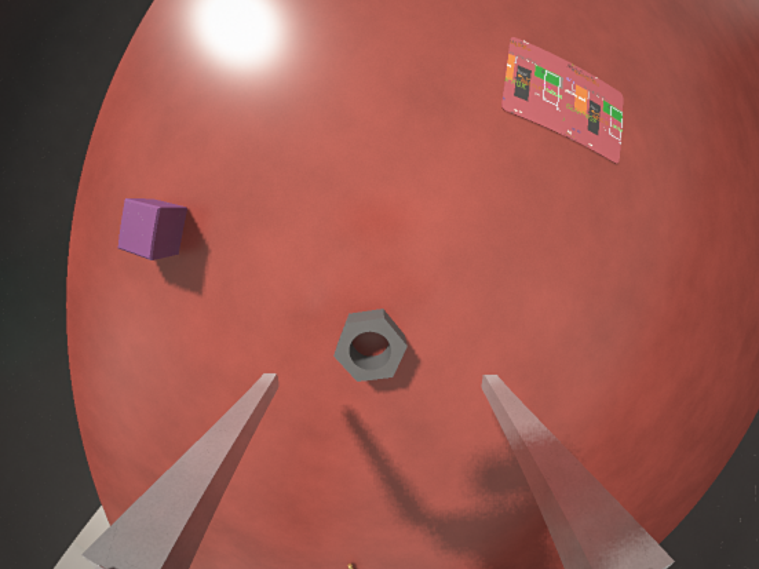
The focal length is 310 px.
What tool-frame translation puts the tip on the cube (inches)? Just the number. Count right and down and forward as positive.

-4.5, -2.6, +0.7

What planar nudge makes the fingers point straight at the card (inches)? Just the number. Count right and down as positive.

+4.2, -5.7

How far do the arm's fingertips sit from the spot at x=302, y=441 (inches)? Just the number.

3.9

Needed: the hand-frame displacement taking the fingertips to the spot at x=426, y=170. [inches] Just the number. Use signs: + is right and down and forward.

+0.9, -3.5, +1.9

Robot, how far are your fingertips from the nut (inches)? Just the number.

1.5

